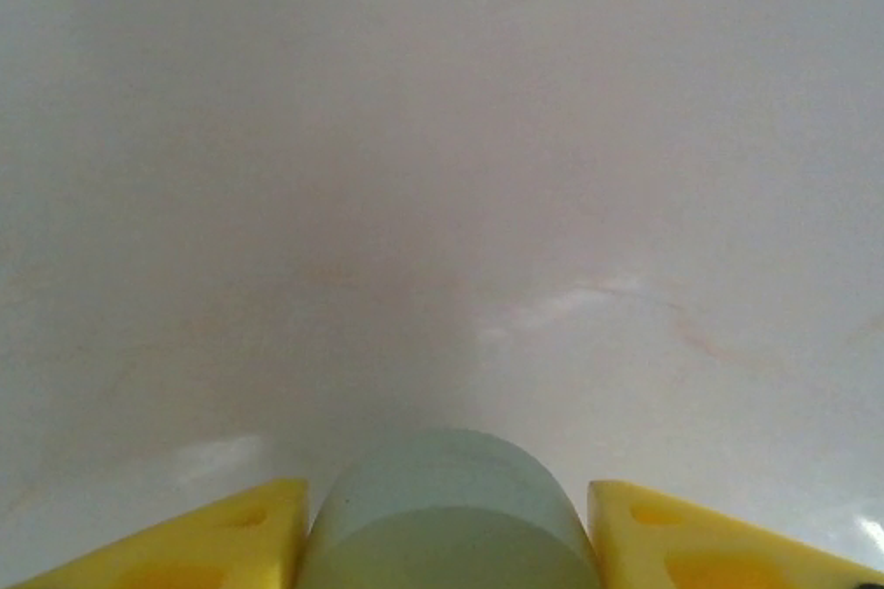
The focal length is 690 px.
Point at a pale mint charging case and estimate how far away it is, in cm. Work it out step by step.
Pixel: (449, 567)
Edges: (304, 554), (593, 554)
Apparent size = 593 − 304 = 289 px
Real size ≈ 3.3 cm
Depth = focal length × real size ÷ apparent size = 690 × 3.3 ÷ 289 = 7.9 cm
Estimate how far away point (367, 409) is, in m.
0.110
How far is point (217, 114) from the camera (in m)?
0.088
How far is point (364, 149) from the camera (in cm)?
9.6
